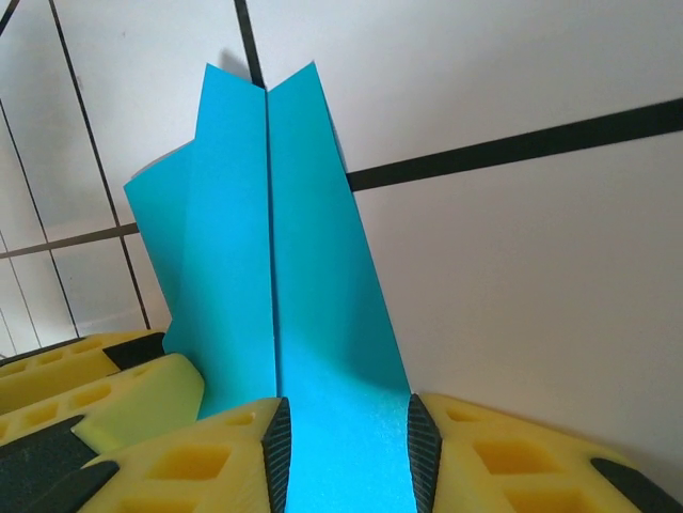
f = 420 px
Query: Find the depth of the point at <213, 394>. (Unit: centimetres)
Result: 13.9 centimetres
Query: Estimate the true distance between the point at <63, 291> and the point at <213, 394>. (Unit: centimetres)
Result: 15.6 centimetres
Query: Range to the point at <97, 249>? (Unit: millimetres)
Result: 188 millimetres
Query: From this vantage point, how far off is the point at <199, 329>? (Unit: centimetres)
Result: 13.4 centimetres
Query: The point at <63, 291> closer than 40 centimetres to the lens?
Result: yes
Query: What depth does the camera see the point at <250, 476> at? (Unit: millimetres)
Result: 67 millimetres
